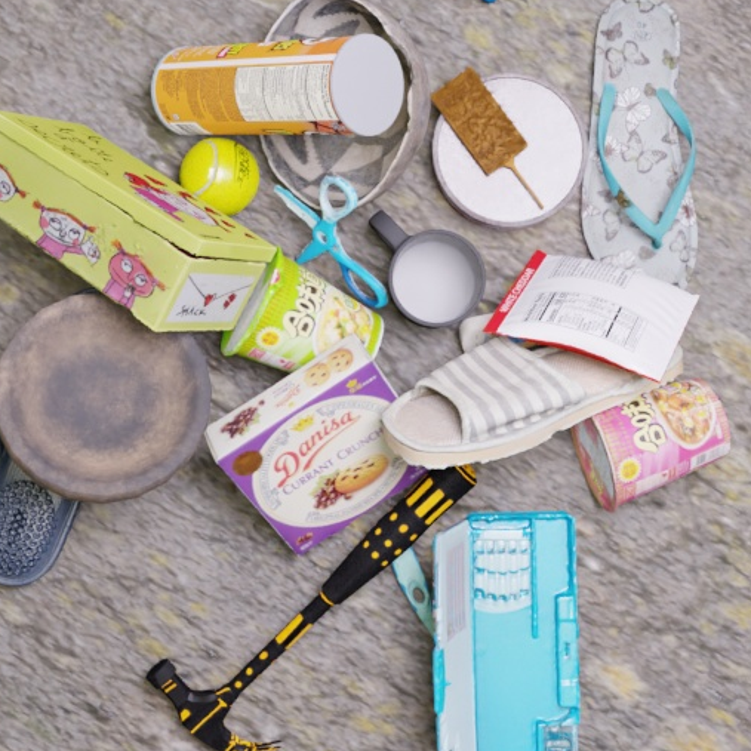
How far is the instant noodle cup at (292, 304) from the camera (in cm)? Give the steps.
Endpoints: (257, 283), (375, 354)
Physical size ≈ 11.3 cm
Size in pixels = √((375 - 257)² + (354 - 283)²) = 138 px
Focal length ≈ 1360 px
Distance = focal length · physical size / size in pixels = 1360 · 11.3 / 138 = 111.4 cm
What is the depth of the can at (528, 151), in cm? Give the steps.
Endpoints: (506, 73), (506, 228)
Physical size ≈ 13.1 cm
Size in pixels = 228 - 73 = 155 px
Distance = focal length · physical size / size in pixels = 1360 · 13.1 / 155 = 114.9 cm
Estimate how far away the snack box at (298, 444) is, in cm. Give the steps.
Endpoints: (239, 490), (396, 393)
Physical size ≈ 14.9 cm
Size in pixels = √((396 - 239)² + (490 - 393)²) = 185 px
Distance = focal length · physical size / size in pixels = 1360 · 14.9 / 185 = 109.5 cm
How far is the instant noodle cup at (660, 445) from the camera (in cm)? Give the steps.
Endpoints: (584, 475), (725, 408)
Physical size ≈ 12.9 cm
Size in pixels = √((725 - 584)² + (475 - 408)²) = 156 px
Distance = focal length · physical size / size in pixels = 1360 · 12.9 / 156 = 112.5 cm
